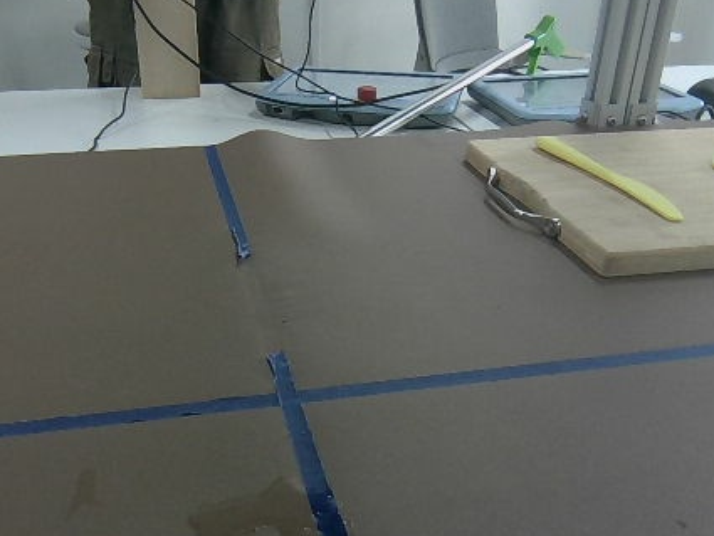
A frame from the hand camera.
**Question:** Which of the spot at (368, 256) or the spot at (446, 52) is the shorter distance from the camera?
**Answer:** the spot at (368, 256)

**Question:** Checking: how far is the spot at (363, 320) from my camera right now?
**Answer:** about 436mm

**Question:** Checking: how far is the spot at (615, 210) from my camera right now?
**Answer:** about 550mm

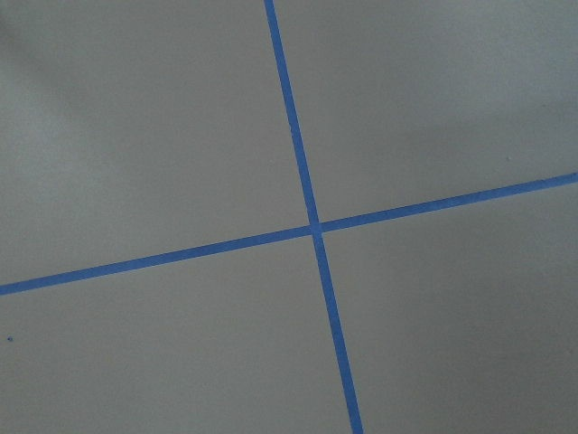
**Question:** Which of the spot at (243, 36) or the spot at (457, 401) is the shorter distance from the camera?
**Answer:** the spot at (457, 401)

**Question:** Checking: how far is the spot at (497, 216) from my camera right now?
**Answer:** about 417mm

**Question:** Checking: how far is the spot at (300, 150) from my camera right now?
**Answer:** about 439mm

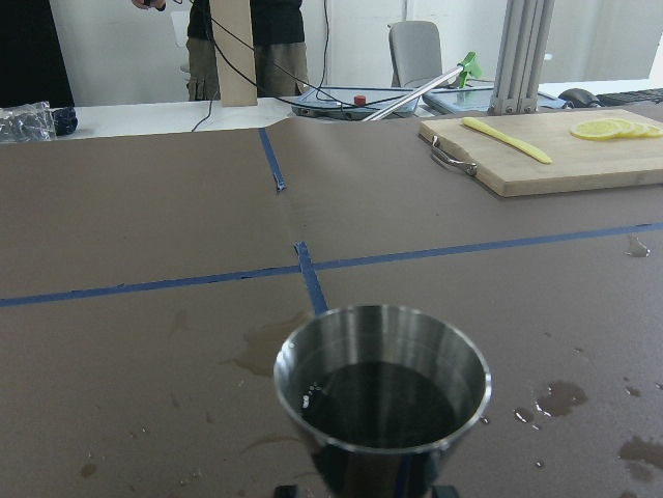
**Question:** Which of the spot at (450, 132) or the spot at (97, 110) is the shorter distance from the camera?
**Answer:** the spot at (450, 132)

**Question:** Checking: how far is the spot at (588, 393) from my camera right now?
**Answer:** about 258mm

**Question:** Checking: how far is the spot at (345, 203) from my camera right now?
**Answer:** about 474mm

